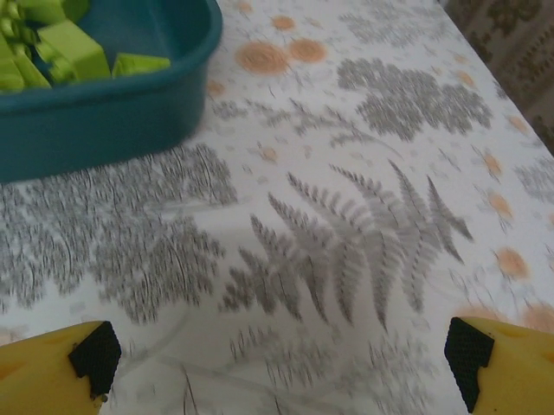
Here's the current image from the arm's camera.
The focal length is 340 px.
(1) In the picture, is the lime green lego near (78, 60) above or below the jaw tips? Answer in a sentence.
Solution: In the picture, the lime green lego near (78, 60) is above the jaw tips.
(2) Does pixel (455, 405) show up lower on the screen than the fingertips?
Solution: Yes.
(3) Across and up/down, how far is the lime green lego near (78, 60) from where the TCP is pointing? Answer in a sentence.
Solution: To center the lime green lego near (78, 60) on the tool axis, the gripper moves 0.109 m to the left and 0.067 m up.
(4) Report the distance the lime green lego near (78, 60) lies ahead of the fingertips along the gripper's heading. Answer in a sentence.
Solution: Measured along the approach axis, the fingertips are short of the lime green lego near (78, 60) by 0.128 m.
